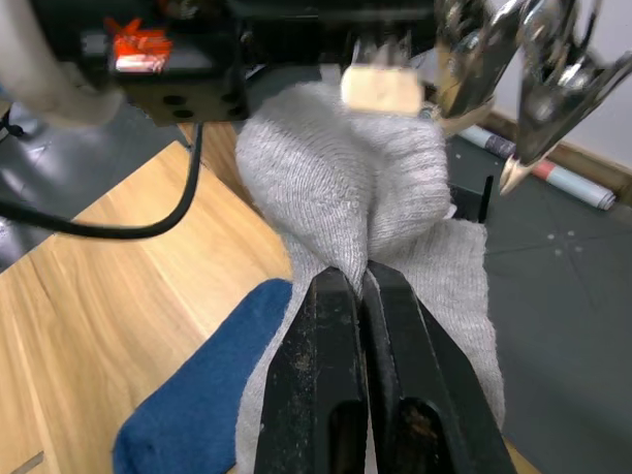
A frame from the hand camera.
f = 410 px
far object point [323, 4] vs point [24, 407] - Point [24, 407]
point [384, 249] → point [322, 169] length - 0.027m
distance to point [200, 453] minus distance to point [322, 169] - 0.172m
measured depth of point [275, 162] - 0.101m
point [330, 118] range from camera - 0.105m
